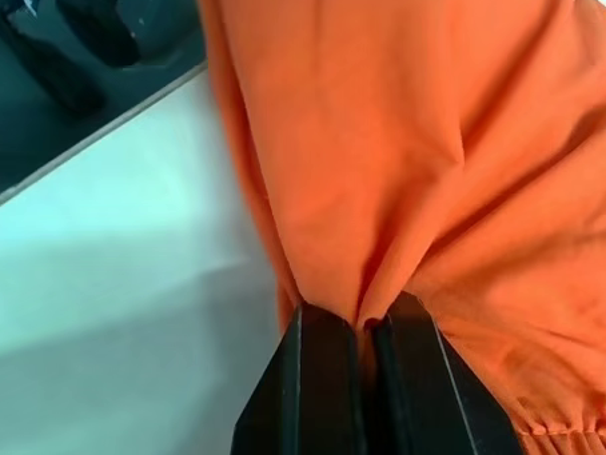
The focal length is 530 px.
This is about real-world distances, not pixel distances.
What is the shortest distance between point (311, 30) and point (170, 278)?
50 mm

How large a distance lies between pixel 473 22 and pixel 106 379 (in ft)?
0.326

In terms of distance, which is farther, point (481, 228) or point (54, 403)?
point (481, 228)

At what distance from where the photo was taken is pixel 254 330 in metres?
0.099

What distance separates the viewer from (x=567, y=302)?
0.105m

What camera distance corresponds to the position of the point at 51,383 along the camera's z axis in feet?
0.274

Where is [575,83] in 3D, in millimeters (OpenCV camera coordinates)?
(65, -34, 123)

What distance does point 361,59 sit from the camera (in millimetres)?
93

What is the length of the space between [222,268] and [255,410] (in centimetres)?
3.7

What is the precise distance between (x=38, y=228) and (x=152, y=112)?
2.8 centimetres

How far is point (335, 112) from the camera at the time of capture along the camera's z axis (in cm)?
9.1

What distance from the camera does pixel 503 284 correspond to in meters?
0.101

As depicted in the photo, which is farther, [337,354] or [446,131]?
[446,131]

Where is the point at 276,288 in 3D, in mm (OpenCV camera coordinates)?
(-5, 12, 99)

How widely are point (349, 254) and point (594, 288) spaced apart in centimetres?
5.9

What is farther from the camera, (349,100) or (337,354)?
(349,100)

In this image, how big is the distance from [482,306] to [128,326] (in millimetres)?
65

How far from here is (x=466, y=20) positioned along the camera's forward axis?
0.357 feet

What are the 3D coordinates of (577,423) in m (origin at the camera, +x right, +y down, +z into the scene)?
(0.055, 0.039, 0.100)

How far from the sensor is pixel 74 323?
0.284 feet

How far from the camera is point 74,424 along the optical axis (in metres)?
0.084
